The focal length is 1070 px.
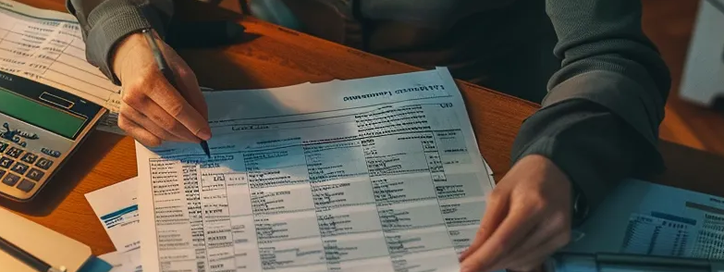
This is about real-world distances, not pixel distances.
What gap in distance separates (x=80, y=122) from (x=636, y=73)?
512 mm

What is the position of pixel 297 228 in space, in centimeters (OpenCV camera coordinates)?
(-6, 8, 91)

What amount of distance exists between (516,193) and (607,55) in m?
0.21

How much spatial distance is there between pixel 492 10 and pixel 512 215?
44 cm

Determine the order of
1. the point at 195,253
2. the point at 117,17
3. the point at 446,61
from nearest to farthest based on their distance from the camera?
the point at 195,253 < the point at 117,17 < the point at 446,61

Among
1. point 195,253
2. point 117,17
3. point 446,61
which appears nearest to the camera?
point 195,253

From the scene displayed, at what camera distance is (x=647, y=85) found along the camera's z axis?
101 centimetres

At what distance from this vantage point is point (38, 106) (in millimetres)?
1008

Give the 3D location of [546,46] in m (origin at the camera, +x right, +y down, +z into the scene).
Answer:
(0.22, -0.11, 1.34)

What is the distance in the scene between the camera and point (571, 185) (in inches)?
35.6

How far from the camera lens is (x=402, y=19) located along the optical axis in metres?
1.23

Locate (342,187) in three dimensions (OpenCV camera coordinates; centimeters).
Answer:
(-2, 5, 95)

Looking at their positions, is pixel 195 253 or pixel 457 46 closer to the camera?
pixel 195 253

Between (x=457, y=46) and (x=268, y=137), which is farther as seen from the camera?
(x=457, y=46)

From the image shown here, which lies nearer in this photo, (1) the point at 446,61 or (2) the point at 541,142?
(2) the point at 541,142

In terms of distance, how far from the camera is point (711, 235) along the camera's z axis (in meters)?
0.93

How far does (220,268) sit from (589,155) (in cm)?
32

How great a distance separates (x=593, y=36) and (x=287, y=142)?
0.30 metres

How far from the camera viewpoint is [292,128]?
1.01 meters

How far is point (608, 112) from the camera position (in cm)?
96

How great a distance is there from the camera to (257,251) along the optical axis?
0.89 m

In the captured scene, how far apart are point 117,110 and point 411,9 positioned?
0.36 meters

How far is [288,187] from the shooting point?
94 centimetres
